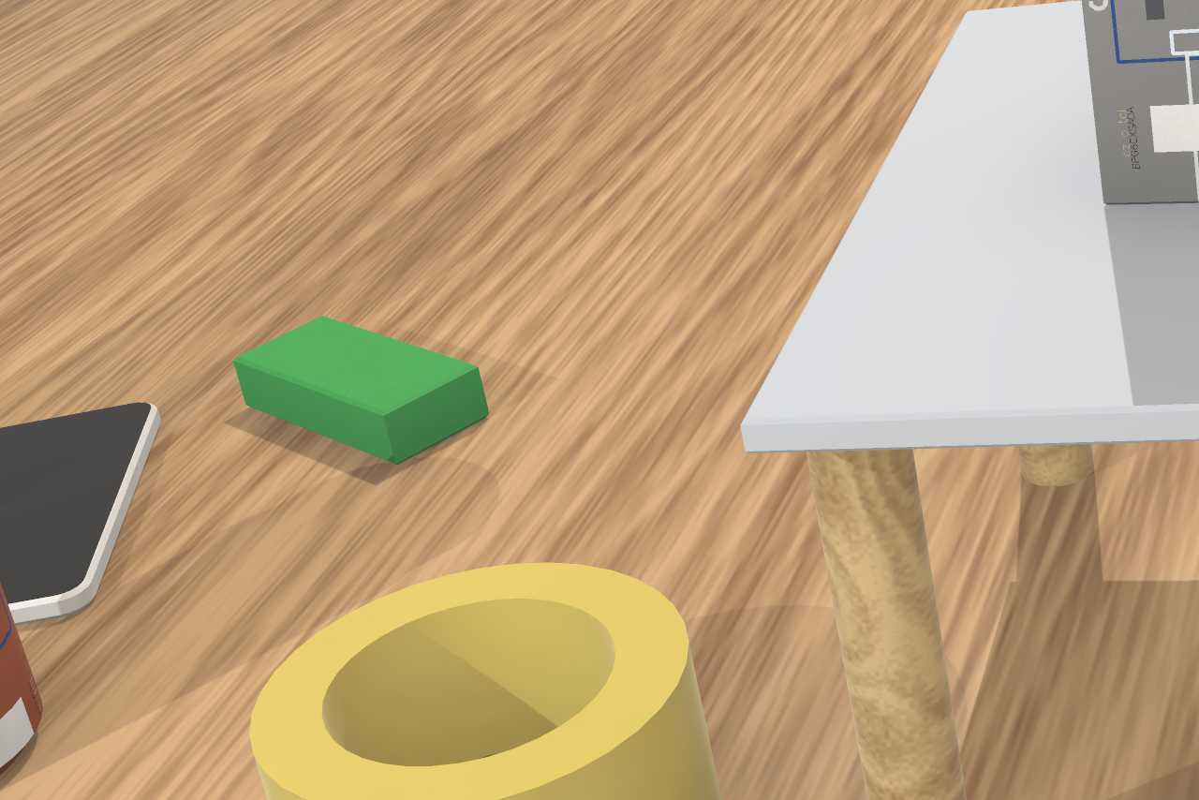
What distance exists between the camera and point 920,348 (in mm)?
469

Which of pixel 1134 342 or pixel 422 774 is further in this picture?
pixel 422 774

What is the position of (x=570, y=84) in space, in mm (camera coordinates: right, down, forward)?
(-15, -166, 1187)

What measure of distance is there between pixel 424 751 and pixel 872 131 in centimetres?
49.7

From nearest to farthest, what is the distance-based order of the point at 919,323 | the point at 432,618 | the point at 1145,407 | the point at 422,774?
the point at 1145,407, the point at 919,323, the point at 422,774, the point at 432,618

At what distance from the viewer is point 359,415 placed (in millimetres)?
810

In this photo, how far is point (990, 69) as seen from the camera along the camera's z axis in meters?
0.623

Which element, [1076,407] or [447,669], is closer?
[1076,407]

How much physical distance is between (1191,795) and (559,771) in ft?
0.510

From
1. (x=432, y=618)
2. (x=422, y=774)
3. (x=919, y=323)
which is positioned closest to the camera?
(x=919, y=323)

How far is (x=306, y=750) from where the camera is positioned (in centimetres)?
55.5

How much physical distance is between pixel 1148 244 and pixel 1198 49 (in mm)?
44

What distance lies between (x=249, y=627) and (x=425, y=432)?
120 mm

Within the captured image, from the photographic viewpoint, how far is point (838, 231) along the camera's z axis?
36.45 inches

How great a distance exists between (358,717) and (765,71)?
2.029ft

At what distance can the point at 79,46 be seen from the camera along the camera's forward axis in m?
1.482

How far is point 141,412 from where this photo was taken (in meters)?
0.875

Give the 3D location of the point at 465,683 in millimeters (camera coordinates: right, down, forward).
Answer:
(-37, 77, 615)

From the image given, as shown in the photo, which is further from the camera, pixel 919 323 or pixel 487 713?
pixel 487 713

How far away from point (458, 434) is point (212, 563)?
0.349 feet

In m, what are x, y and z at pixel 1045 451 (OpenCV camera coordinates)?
(0.138, 0.016, 0.695)

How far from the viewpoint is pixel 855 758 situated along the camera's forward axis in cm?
59.0

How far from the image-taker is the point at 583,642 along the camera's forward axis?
597 millimetres
